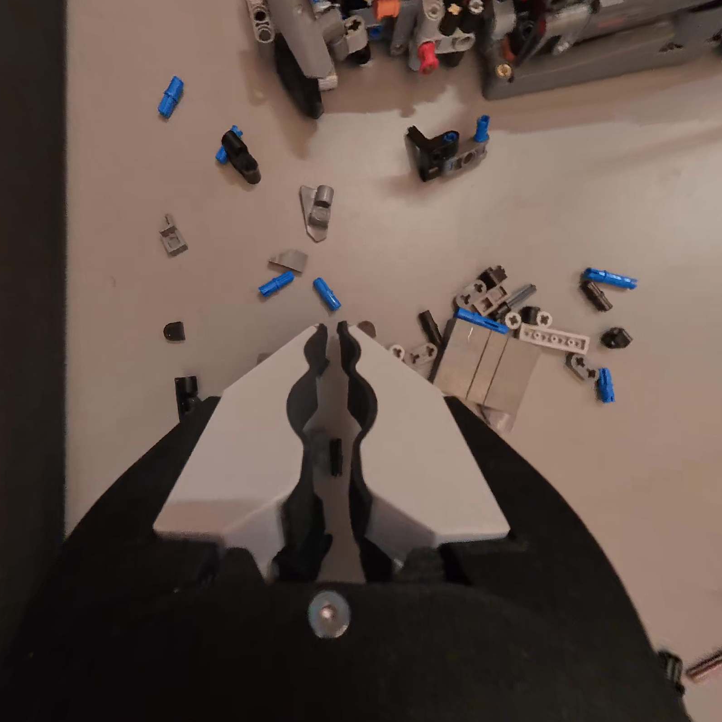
A string stretched from the spot at (195, 649) to the spot at (266, 243) would measure 146 millimetres.
As for the spot at (266, 243) and the spot at (709, 432), the farther away is the spot at (709, 432).
Straight-line distance, the spot at (26, 481) to the spot at (402, 68): 234 millimetres.
The spot at (329, 485) and the spot at (420, 224) are 124 millimetres apart.
The z-distance from the camera to the spot at (402, 68) is 166 millimetres.
Comparing the spot at (26, 481) and the spot at (195, 649), the more distant object is the spot at (26, 481).
The spot at (329, 485) lies at roughly 162 millimetres from the camera.
